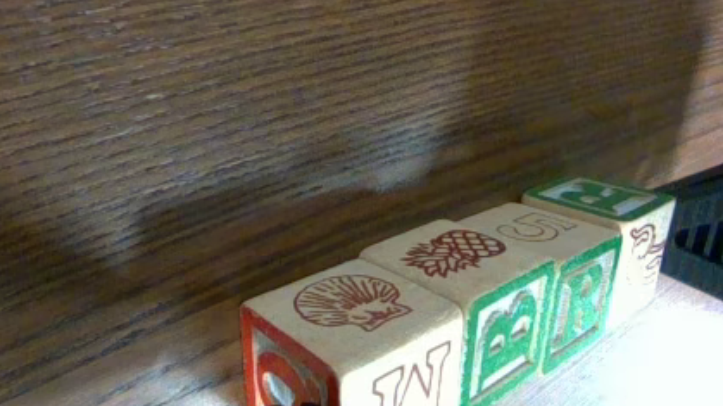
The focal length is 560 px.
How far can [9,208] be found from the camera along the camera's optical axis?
7.5 cm

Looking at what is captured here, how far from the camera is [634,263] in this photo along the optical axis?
0.15 metres

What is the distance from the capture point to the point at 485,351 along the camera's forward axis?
4.39 inches

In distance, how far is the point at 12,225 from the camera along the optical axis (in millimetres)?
75

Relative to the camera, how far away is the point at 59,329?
83 millimetres

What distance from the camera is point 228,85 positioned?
9.4cm

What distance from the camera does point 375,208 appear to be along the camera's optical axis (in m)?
0.13

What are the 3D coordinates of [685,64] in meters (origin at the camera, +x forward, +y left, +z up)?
(0.220, -0.116, 0.050)

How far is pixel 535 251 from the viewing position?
0.13 meters

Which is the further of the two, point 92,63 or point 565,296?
point 565,296

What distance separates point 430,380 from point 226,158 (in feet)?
0.18

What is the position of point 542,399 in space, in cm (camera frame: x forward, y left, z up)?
(21.6, -6.8, -7.5)

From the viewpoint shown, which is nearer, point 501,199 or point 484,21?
point 484,21

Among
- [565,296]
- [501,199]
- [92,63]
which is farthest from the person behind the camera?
[501,199]

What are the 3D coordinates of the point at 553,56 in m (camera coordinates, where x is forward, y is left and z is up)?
(0.159, -0.051, 0.039)

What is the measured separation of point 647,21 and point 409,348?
0.15m

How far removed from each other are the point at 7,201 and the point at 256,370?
54mm

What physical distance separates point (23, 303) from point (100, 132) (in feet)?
0.09

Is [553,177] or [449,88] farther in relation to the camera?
[553,177]

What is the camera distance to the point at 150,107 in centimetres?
8.6

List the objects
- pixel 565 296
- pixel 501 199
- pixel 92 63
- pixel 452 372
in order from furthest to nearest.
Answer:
pixel 501 199 → pixel 565 296 → pixel 452 372 → pixel 92 63

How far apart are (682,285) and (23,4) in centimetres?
30.6

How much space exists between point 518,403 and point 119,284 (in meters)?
0.16
